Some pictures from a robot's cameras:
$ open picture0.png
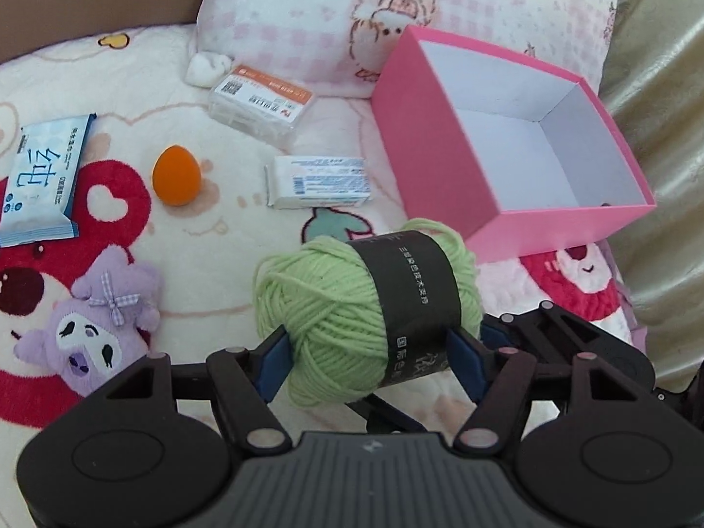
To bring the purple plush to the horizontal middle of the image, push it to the right.
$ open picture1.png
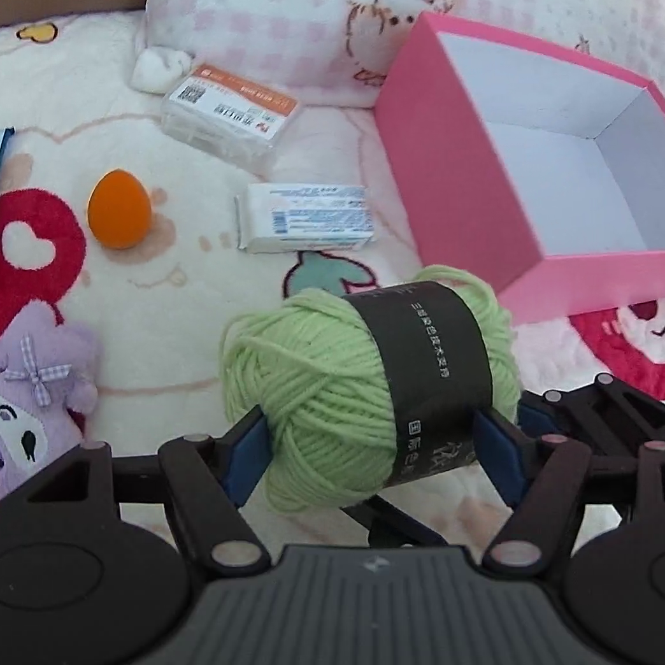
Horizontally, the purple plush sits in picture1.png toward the left.
